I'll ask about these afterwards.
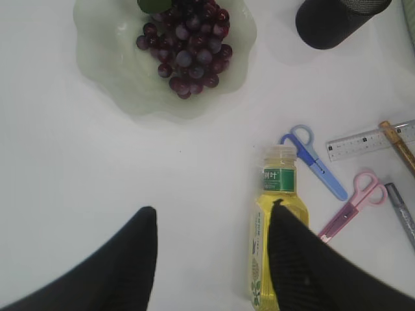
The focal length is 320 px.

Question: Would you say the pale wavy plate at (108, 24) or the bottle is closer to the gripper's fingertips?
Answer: The bottle

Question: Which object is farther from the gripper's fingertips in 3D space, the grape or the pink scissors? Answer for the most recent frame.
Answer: The pink scissors

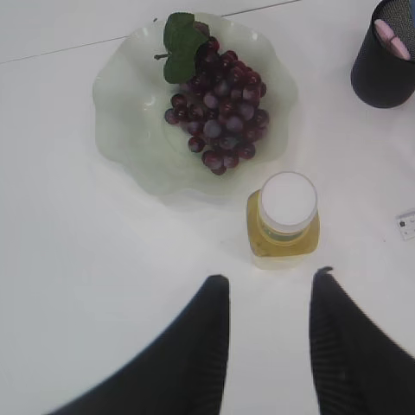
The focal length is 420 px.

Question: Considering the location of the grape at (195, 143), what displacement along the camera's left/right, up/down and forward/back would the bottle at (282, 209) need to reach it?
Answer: Left: 0.087m; up: 0.066m; forward: 0.192m

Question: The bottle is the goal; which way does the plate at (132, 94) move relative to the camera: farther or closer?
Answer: Closer

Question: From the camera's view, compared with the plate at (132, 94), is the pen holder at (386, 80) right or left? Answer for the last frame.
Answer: Right

